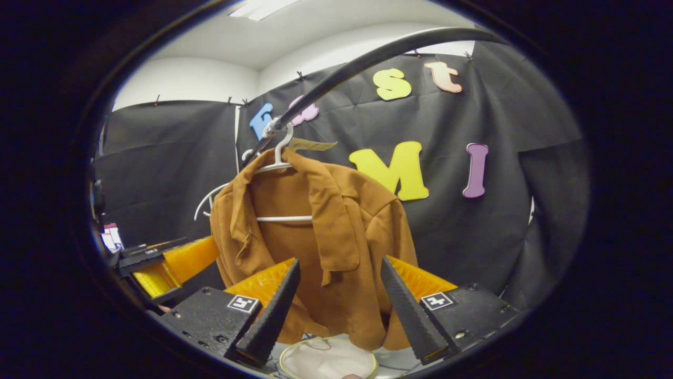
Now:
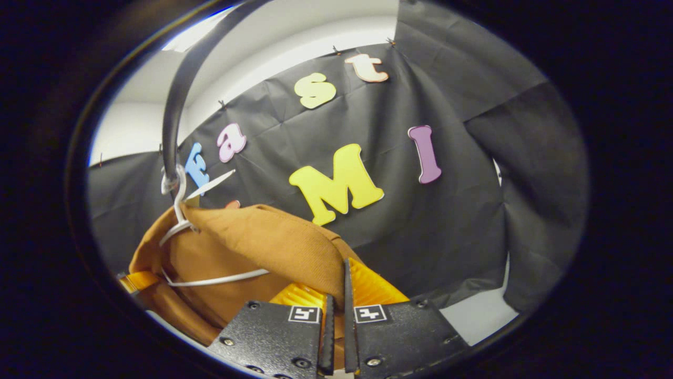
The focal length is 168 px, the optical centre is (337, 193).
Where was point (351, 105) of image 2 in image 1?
[422, 106]
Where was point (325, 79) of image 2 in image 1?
[403, 76]
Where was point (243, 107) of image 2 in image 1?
[321, 82]
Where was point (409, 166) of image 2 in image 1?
[458, 177]
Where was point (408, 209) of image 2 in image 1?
[443, 215]
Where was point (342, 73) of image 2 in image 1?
[419, 75]
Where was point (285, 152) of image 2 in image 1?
[352, 131]
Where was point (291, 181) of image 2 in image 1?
[351, 158]
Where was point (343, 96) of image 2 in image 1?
[416, 96]
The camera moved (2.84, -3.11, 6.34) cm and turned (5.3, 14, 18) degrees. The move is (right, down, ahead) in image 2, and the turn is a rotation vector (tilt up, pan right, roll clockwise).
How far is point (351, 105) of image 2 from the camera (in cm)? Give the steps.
Same point in image 1: (422, 106)
Lens distortion: too large to triangulate
Depth by eye ≈ 70.5 cm
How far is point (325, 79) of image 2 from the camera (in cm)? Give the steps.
Same point in image 1: (403, 76)
Lens distortion: too large to triangulate
Depth by eye ≈ 70.9 cm
